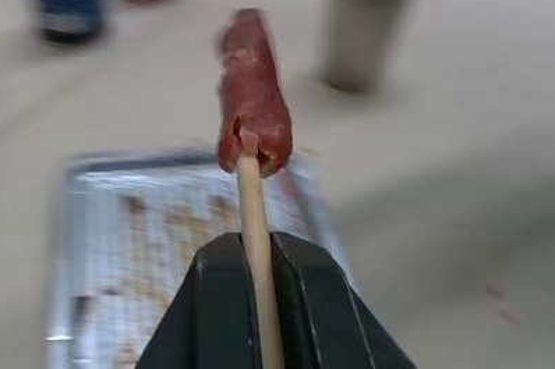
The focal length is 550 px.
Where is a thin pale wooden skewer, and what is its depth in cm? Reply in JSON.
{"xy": [253, 241], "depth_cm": 9.2}
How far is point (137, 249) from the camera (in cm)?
25.6
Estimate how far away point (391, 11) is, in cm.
34.9
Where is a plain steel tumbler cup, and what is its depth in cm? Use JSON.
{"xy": [368, 14], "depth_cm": 35.2}
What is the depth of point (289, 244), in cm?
8.8
